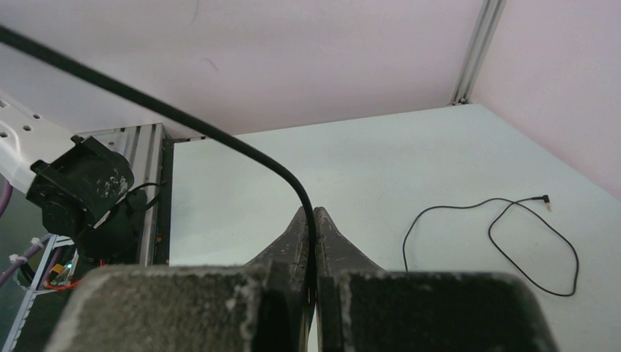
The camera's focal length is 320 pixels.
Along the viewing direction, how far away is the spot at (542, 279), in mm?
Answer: 397 millimetres, roughly.
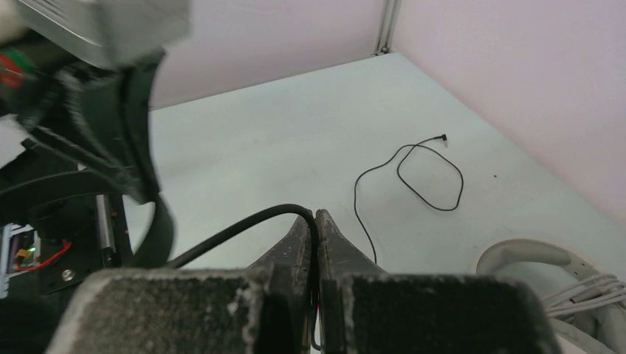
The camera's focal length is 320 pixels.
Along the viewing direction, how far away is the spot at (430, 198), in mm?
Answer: 531 millimetres, roughly.
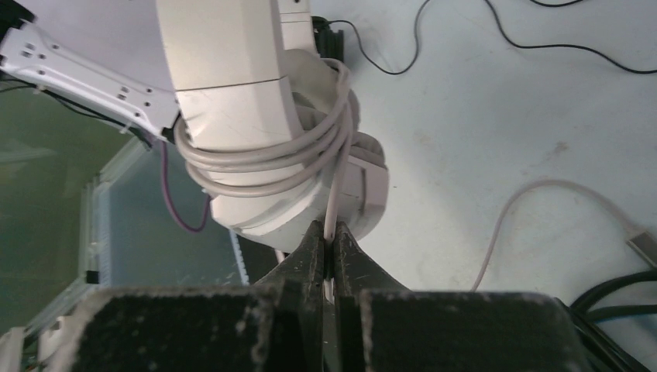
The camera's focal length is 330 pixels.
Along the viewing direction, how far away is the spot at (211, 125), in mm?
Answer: 120 millimetres, roughly.
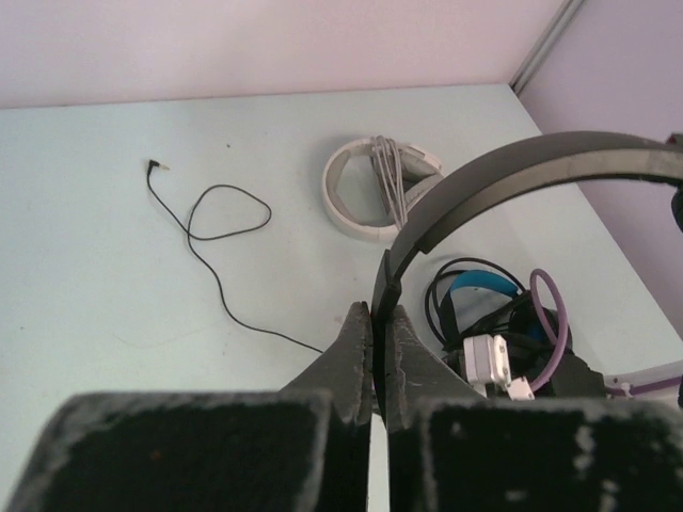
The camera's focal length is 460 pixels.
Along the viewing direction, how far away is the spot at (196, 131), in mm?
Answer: 748 millimetres, roughly.
